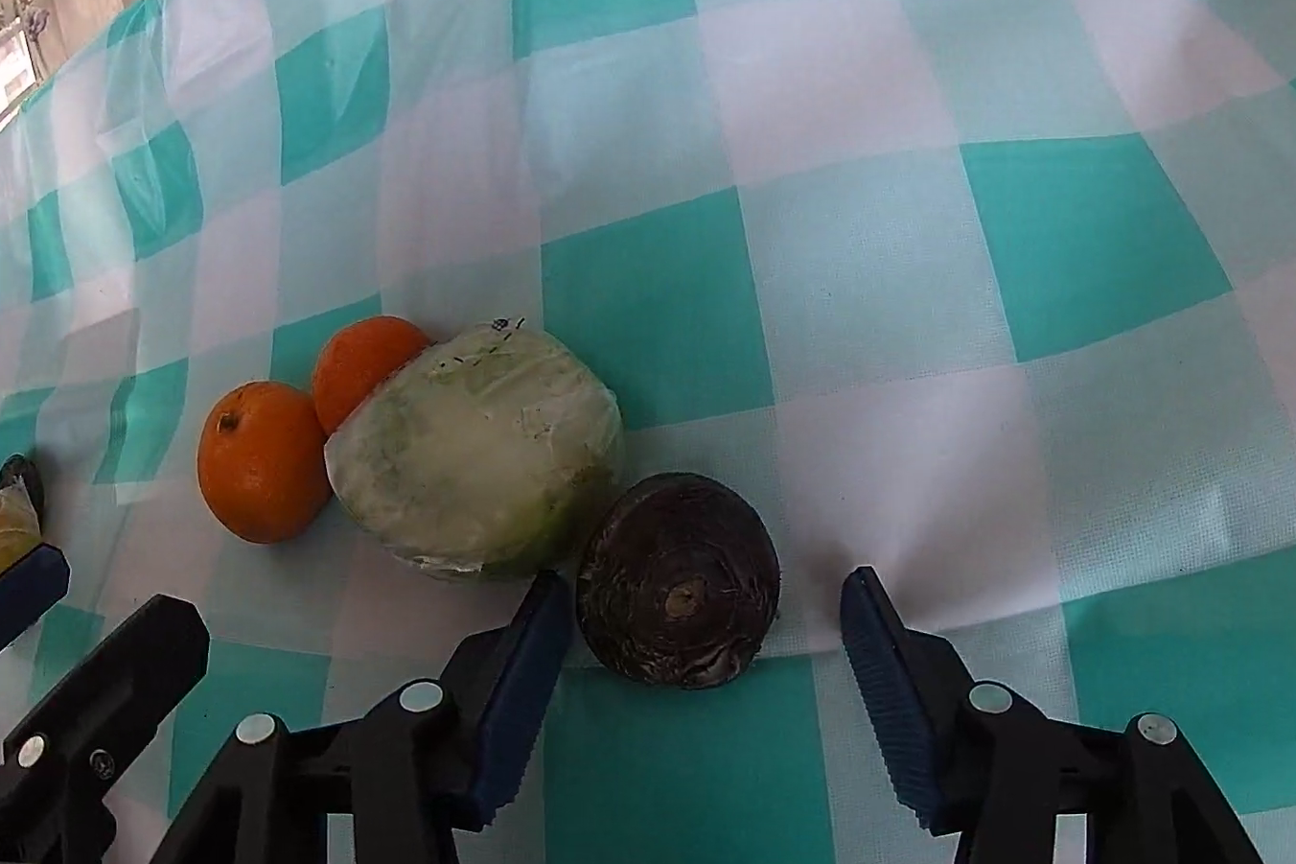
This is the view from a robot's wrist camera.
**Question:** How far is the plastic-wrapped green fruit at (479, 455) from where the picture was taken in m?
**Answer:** 0.110 meters

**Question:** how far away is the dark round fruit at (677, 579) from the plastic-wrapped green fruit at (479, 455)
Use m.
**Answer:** 0.046 meters

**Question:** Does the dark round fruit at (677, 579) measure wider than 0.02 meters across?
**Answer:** Yes

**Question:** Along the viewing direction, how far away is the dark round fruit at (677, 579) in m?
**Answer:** 0.104 meters

